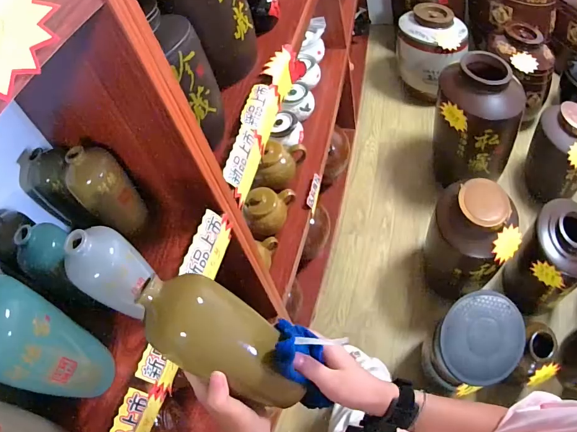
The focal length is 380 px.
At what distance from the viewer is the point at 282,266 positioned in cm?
111.4

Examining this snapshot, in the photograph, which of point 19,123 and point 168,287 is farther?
point 19,123

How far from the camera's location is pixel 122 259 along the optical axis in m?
0.420

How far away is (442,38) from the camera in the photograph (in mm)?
1763

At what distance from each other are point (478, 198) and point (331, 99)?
2.352 feet

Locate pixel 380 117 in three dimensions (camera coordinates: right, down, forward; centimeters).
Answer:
(57.2, -57.2, 220.3)

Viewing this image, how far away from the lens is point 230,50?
2.333 ft

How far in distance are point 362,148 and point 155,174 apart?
5.405 ft

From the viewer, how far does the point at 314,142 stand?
1379 mm

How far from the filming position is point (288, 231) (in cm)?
116.7

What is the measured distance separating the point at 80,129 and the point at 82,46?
0.192 meters

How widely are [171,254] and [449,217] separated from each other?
0.990 metres

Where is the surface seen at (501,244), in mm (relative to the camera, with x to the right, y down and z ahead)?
(740, 105, 1164)

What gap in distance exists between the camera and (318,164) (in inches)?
51.17

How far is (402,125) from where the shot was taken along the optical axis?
213.1 cm

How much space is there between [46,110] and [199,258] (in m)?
0.340

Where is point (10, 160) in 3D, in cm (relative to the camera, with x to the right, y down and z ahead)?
(-45.1, -8.9, 49.9)

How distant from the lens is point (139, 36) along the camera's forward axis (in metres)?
0.353

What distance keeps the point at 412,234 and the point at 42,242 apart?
62.19 inches
